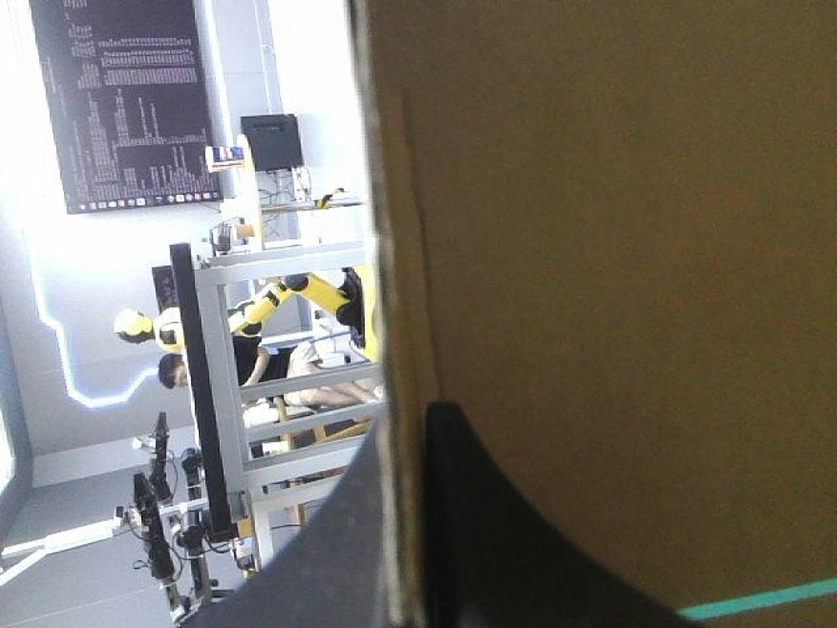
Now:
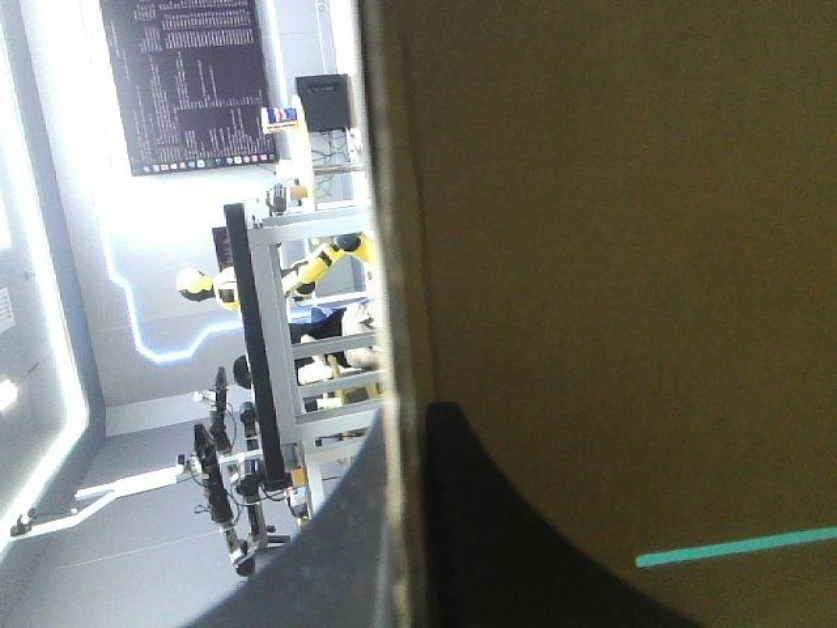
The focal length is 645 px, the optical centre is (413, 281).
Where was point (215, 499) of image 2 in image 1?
[155, 553]
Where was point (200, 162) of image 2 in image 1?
[140, 200]
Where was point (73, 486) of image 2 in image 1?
[1, 542]
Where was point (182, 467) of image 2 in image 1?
[120, 520]
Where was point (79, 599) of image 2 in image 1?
out of view
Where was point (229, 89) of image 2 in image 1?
[171, 127]
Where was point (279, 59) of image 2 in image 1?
[223, 98]
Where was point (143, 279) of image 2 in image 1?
[76, 321]
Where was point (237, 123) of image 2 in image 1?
[179, 161]
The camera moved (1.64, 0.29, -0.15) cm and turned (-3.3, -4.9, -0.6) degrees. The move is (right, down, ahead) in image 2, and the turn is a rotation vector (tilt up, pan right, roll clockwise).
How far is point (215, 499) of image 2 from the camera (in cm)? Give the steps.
In image 1: (155, 553)
Lens distortion: small
Corrected for the turn = (155, 553) rotated by (3.3, 4.9, 0.6) degrees = (219, 501)
Disparity in x = 219 − 215 = 4 px, too small to triangulate
Estimated depth ≈ 174.2 cm
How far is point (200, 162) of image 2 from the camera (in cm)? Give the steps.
In image 1: (140, 200)
Lens distortion: small
Corrected for the turn = (140, 200) rotated by (3.3, 4.9, 0.6) degrees = (202, 163)
Disparity in x = 202 − 200 = 2 px, too small to triangulate
Estimated depth ≈ 469.4 cm
